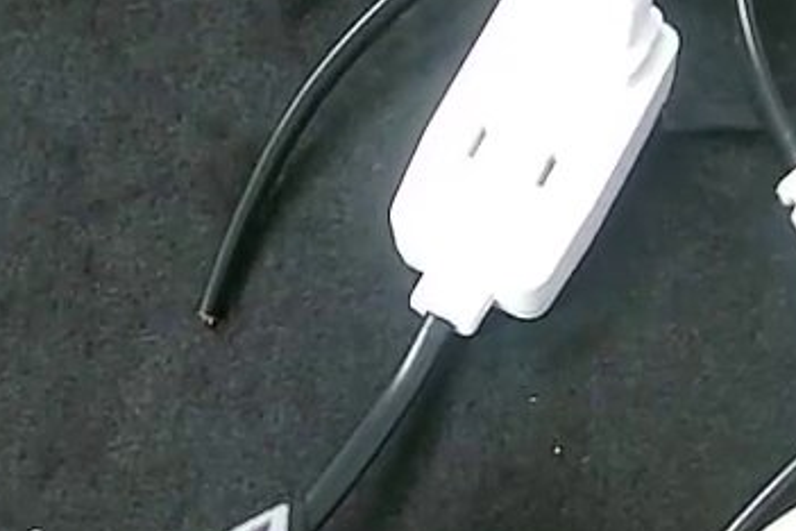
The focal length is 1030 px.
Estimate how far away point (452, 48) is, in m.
0.191
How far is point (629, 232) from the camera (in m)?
0.176
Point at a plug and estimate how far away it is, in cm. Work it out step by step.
Location: (540, 125)
Edges: (475, 47), (647, 134)
Size in the image = √((647 − 475)² + (134 − 47)²) = 193 px
Actual size ≈ 3.0 cm
Distance = focal length × actual size / size in the image = 1030 × 3.0 / 193 = 16.0 cm
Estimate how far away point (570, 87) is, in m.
0.158
